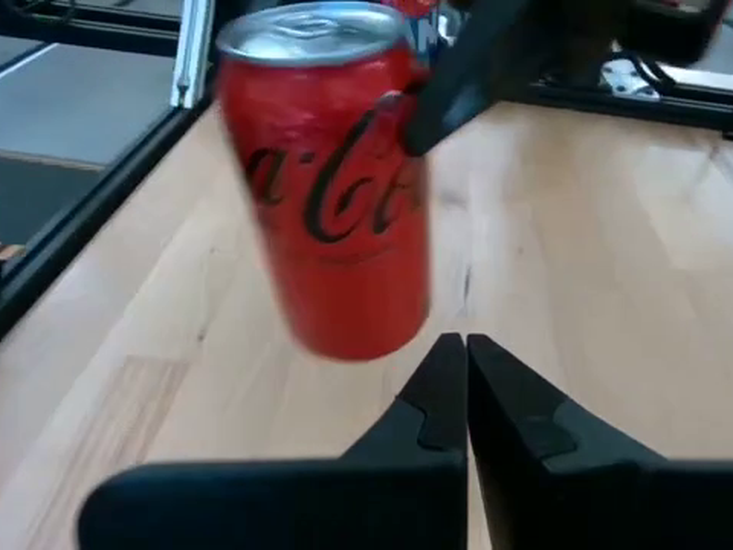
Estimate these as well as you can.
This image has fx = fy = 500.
which direction should the robot hand go, and how much, to face the red cola can seen at [319, 69] straight on
34 millimetres left and 60 millimetres up

Advance the TCP 70 millimetres along its approach direction: would it remain short of the red cola can seen at [319, 69]?
no

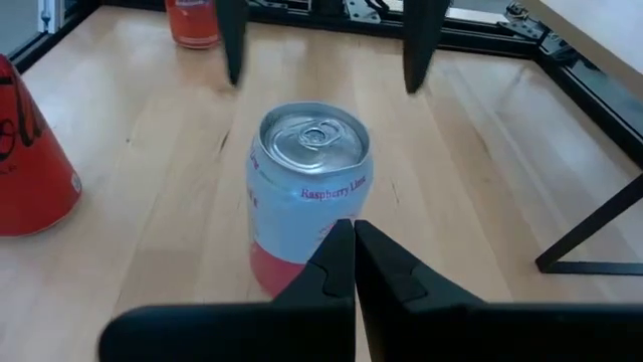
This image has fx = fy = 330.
Advance the TCP 50 millimetres along its approach direction: would it remain short of the red can seen at [38, 179]?
yes

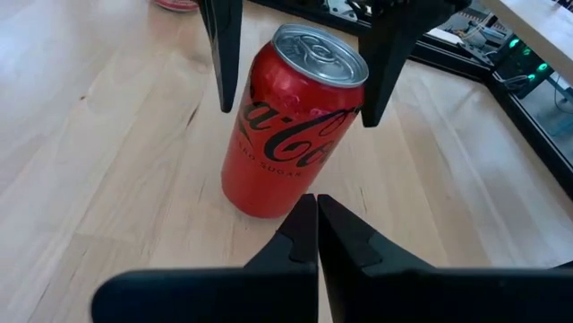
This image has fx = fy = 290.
Advance the TCP 64 millimetres along its approach direction: would it remain short of the red cola can seen at [303, 95]?
no

